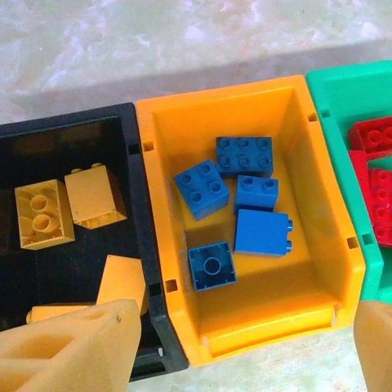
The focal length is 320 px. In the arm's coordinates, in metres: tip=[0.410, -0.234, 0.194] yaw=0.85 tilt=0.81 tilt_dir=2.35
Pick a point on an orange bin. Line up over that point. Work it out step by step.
Orange bin: at (325, 196)
Spot straight below the gripper: (231, 294)
Offset right in the image: about 0.058 m
Offset up in the image: about 0.063 m
Image right, in the arm's axes = (cos(yaw), sin(yaw)) = (cos(0.85), sin(0.85)) = (0.660, 0.751)
Image up, in the arm's axes = (-sin(yaw), cos(yaw)) = (-0.751, 0.660)
Move = offset right * image right + offset up * image up = 0.058 * (0.660, 0.751) + 0.063 * (-0.751, 0.660) = (-0.009, 0.085) m
Target = tip + move = (0.410, -0.234) + (-0.009, 0.085) = (0.401, -0.149) m
Length of the move = sqrt((-0.009)^2 + 0.085^2) = 0.085 m
Already lined up (within 0.02 m)? 0.085 >= 0.02, so no
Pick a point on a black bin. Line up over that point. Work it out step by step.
Black bin: at (145, 236)
Spot straight below the gripper: (231, 294)
Offset right in the image: about -0.054 m
Offset up in the image: about 0.033 m
Image right, in the arm's axes = (cos(yaw), sin(yaw)) = (cos(0.85), sin(0.85)) = (0.660, 0.751)
Image up, in the arm's axes = (-sin(yaw), cos(yaw)) = (-0.751, 0.660)
Move = offset right * image right + offset up * image up = -0.054 * (0.660, 0.751) + 0.033 * (-0.751, 0.660) = (-0.060, -0.019) m
Target = tip + move = (0.410, -0.234) + (-0.060, -0.019) = (0.350, -0.253) m
Length of the move = sqrt((-0.060)^2 + (-0.019)^2) = 0.063 m
Already lined up (within 0.02 m)? 0.063 >= 0.02, so no
